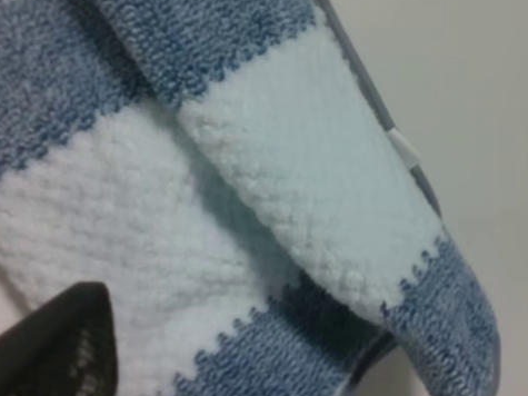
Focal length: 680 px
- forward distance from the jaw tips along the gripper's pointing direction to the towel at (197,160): 111mm
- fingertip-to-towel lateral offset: 52mm left
